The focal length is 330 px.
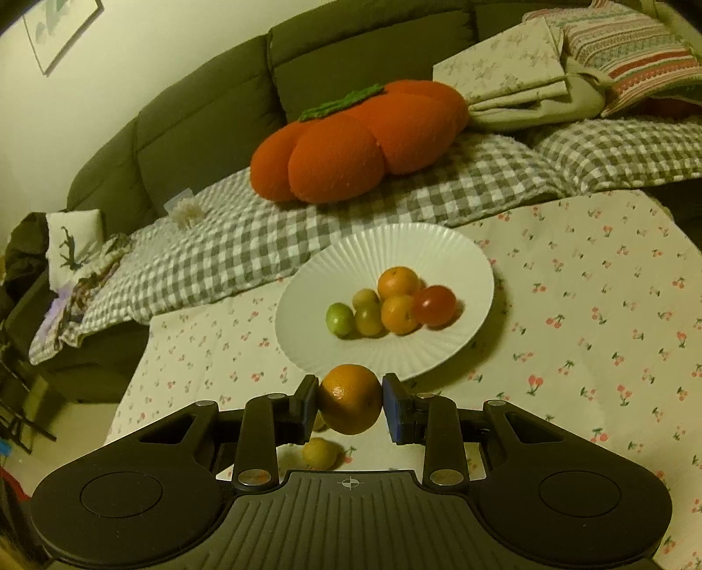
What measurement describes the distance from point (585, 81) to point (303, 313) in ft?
1.849

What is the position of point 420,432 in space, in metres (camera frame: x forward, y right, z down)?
(0.095, 0.021, 0.040)

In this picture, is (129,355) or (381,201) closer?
(381,201)

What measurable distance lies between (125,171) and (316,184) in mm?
993

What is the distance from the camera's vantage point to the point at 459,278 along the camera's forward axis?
0.293m

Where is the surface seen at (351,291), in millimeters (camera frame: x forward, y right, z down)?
(348, -1, -13)

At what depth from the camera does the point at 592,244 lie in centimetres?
27.8

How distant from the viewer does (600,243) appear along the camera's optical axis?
0.272 meters

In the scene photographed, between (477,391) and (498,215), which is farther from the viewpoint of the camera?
(498,215)

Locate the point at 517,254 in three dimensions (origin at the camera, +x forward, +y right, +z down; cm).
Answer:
(31.7, 17.6, -5.2)

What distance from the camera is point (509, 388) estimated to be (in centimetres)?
21.9

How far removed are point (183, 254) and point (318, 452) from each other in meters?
0.427

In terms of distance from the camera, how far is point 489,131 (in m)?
0.471

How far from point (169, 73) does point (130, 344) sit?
971mm

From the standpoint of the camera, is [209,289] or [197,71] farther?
[197,71]

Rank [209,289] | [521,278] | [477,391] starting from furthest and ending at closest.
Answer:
[209,289]
[521,278]
[477,391]

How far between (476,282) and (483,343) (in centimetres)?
5.4

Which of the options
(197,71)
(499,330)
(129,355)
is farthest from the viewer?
(197,71)

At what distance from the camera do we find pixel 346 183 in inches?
14.83

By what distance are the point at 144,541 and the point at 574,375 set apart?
26.3 cm

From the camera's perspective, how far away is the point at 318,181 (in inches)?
14.86

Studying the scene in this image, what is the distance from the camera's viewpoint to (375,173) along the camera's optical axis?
1.224 feet

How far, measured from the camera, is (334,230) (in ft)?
1.359
